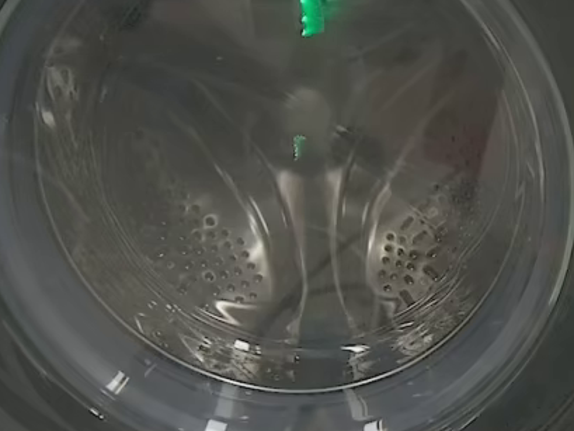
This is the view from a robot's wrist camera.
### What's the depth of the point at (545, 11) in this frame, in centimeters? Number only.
33.6

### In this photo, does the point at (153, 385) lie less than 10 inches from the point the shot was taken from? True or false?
false

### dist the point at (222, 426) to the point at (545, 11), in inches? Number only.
11.9

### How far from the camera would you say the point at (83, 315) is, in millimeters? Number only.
429

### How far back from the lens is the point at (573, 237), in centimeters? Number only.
36.7

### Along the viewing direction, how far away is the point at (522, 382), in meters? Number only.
0.396

